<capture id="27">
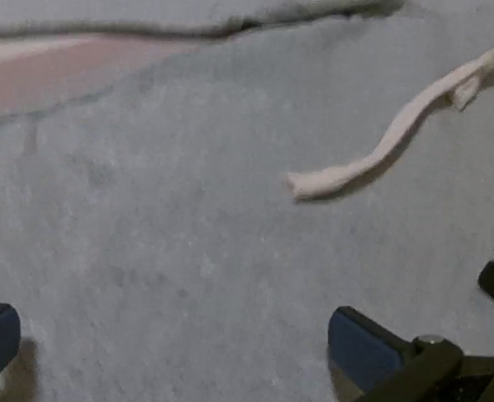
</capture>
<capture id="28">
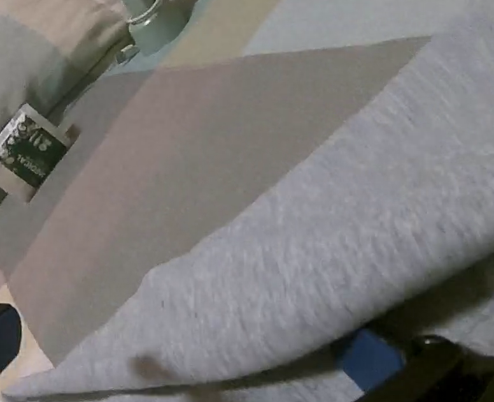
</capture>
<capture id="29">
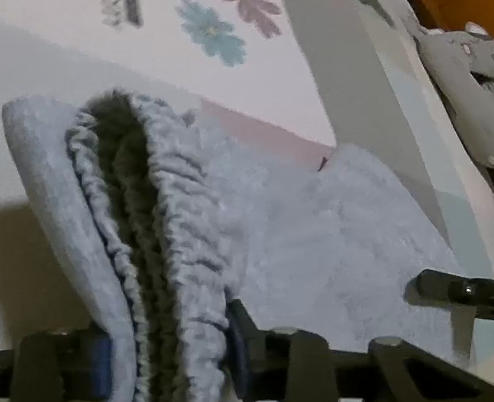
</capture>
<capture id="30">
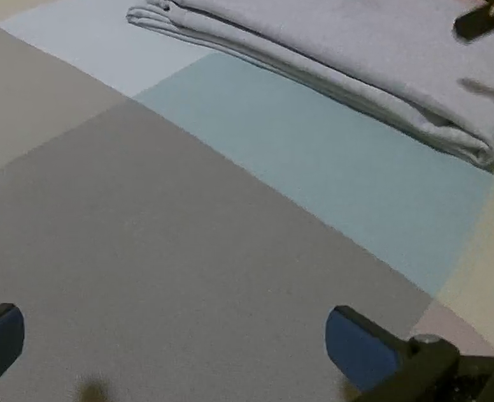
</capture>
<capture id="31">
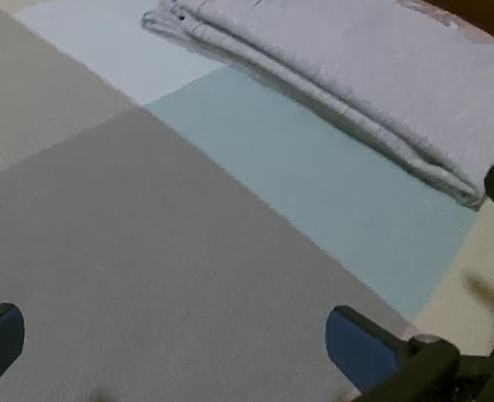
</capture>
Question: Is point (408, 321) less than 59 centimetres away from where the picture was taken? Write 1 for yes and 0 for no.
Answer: 1

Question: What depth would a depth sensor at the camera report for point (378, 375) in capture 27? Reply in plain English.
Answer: 11.0 centimetres or so.

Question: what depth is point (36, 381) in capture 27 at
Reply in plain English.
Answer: 14.2 centimetres, roughly.

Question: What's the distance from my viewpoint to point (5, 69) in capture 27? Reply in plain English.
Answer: It's 26.5 centimetres away.

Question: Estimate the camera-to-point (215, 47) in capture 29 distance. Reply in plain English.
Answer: Around 37.4 centimetres.

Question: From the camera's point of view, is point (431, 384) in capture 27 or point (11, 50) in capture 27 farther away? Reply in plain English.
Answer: Point (11, 50) in capture 27, by depth.

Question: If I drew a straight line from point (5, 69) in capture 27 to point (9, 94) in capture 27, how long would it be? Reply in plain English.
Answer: It's about 2.8 centimetres.

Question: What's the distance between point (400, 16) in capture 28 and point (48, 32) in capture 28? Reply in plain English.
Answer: I'd say 45.3 centimetres.

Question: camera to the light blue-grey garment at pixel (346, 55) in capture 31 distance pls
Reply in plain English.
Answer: Depth: 39.1 centimetres.

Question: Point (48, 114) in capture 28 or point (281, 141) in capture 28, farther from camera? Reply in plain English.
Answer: It would be point (48, 114) in capture 28.

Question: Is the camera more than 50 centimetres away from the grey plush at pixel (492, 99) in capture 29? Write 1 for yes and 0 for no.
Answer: 1

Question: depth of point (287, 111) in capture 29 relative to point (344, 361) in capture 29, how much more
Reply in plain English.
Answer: Roughly 31.1 centimetres farther from the camera.

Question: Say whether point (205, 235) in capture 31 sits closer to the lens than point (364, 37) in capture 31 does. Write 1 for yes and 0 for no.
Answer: 1

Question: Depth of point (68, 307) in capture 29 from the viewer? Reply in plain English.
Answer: About 18.8 centimetres.

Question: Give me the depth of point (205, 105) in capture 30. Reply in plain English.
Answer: 32.5 centimetres.

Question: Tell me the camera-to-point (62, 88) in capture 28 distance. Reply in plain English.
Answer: It's about 53.7 centimetres away.

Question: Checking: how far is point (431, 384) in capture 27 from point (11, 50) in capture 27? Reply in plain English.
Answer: Straight line: 30.9 centimetres.

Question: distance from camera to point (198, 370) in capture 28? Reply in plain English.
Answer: About 14.4 centimetres.

